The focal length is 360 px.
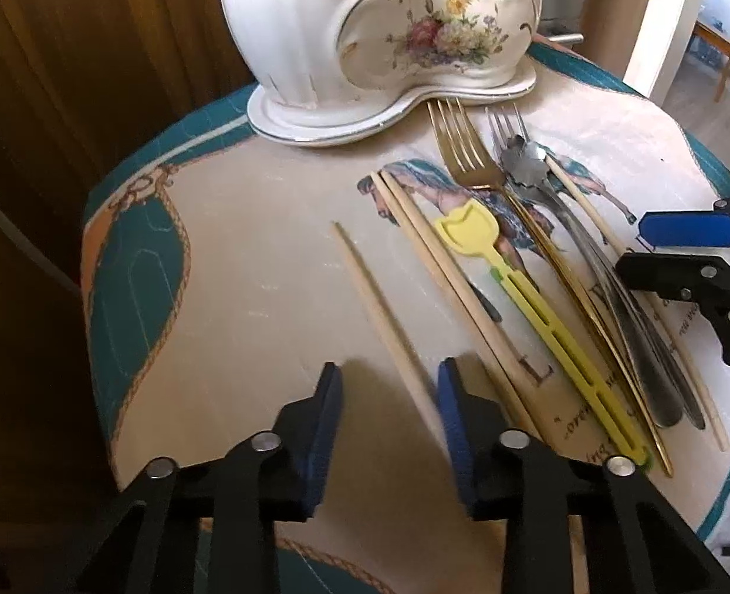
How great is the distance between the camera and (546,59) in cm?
23.0

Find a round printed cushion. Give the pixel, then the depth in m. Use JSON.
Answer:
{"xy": [215, 307], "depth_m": 0.147}

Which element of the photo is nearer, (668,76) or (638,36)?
(638,36)

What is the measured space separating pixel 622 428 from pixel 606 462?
59 millimetres

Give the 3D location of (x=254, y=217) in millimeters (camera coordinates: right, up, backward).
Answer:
(-54, 38, -169)

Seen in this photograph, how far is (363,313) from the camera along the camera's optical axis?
0.14 meters

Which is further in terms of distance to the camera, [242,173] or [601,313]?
[242,173]

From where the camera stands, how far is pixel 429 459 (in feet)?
0.37

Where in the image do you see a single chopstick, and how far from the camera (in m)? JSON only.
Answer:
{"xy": [380, 307], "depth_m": 0.142}

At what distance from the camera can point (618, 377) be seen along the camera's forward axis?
0.12 metres

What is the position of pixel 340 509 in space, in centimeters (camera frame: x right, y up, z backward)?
(-1.0, -7.2, -10.7)

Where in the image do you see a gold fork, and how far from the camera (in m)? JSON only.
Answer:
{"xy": [467, 154], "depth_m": 0.178}

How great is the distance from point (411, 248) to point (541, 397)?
82mm

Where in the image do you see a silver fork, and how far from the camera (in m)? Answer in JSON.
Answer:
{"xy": [502, 122], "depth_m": 0.191}

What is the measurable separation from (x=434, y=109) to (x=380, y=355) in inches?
5.61

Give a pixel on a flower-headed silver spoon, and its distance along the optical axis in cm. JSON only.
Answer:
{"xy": [526, 164], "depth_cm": 16.6}

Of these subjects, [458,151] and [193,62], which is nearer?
[458,151]

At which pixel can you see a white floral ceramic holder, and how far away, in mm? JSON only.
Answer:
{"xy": [380, 7], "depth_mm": 111}

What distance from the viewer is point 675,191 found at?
156 millimetres

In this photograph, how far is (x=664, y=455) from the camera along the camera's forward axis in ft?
0.31

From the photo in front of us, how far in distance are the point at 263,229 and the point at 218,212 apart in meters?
0.03

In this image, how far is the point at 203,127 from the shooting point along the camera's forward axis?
0.674 feet

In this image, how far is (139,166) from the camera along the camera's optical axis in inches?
7.61
